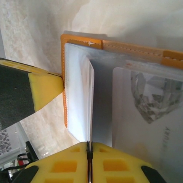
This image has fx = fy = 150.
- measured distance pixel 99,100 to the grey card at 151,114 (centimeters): 4
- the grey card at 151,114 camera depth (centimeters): 7
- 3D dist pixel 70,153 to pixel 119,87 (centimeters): 4
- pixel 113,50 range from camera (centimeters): 10
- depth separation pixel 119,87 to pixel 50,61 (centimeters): 9
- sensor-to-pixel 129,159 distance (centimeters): 7
